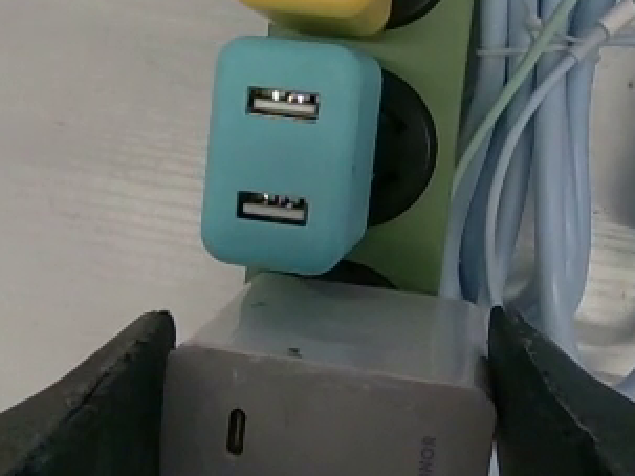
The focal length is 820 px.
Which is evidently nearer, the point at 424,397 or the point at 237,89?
the point at 424,397

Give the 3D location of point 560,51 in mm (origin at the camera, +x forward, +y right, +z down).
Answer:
(197, 61, -46)

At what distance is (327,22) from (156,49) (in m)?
0.095

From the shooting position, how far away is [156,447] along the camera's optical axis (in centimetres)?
13.0

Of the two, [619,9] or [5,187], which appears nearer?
[619,9]

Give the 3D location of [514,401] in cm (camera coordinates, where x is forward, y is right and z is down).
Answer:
(11.5, 2.8, 2.3)

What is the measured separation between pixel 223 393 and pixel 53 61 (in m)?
0.146

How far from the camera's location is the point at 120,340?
0.431ft

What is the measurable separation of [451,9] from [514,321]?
78mm

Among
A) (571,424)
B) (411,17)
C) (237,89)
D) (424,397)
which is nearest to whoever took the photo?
(571,424)

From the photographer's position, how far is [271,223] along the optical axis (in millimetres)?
144

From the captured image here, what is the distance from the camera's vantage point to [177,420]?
0.419 ft

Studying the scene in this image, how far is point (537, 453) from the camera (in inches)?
4.01

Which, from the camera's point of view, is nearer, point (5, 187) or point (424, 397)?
point (424, 397)

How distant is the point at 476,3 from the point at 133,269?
0.129 metres

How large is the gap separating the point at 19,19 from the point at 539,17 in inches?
5.66

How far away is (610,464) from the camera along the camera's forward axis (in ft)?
0.259

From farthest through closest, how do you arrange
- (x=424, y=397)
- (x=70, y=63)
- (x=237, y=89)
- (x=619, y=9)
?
(x=70, y=63) → (x=619, y=9) → (x=237, y=89) → (x=424, y=397)

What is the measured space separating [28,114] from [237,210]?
4.85 inches

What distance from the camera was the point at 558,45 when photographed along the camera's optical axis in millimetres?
197

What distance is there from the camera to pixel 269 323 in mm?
139

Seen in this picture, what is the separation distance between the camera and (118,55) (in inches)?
9.18

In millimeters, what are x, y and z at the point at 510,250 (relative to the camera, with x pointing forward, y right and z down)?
(215, 51, 3)
